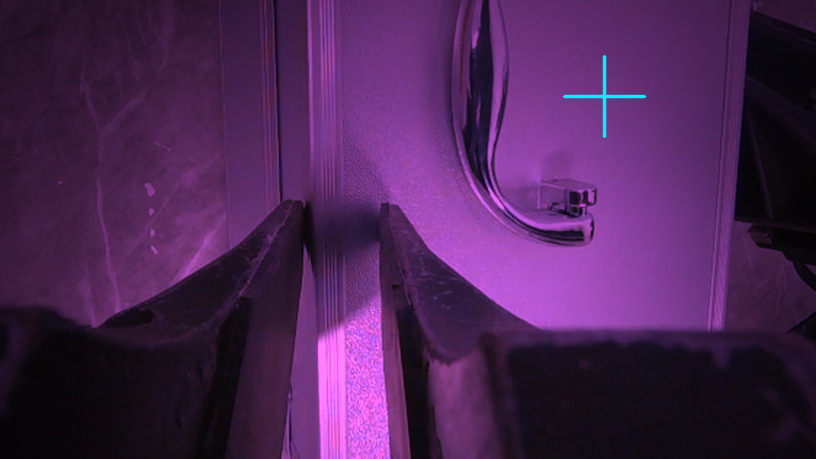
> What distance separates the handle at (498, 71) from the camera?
0.149 m
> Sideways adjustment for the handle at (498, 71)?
right 0.033 m
